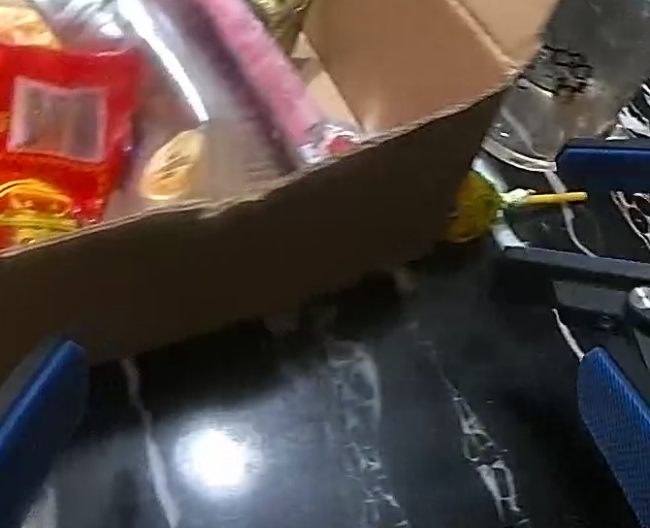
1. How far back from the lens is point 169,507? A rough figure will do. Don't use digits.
one hundred sixty-four millimetres
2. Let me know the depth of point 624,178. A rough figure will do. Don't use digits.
one hundred eighty-one millimetres
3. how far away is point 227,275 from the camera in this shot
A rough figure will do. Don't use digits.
one hundred fifty-three millimetres
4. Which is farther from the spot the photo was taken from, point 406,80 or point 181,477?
point 406,80
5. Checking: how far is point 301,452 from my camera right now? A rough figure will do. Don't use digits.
one hundred seventy-eight millimetres
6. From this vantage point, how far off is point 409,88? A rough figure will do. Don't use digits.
one hundred ninety-five millimetres
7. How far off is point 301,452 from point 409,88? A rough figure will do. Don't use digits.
one hundred twenty-four millimetres
